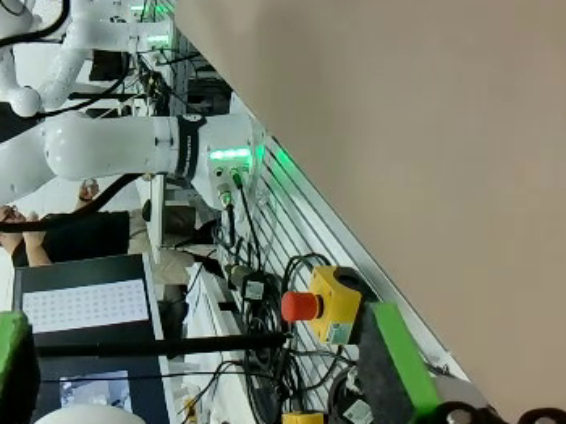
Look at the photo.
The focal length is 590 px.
Question: I need the actual distance from the spot at (325, 217) to the spot at (274, 300), not the on-screen one. Measure in millimetres.
Answer: 232

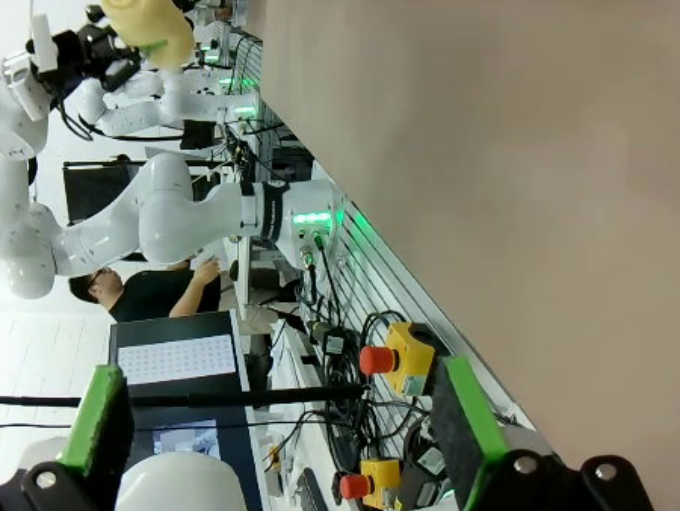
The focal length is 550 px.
Question: I need the actual distance from the spot at (340, 221) to the spot at (9, 67), not the on-screen one. Measure in millimetres.
Answer: 659

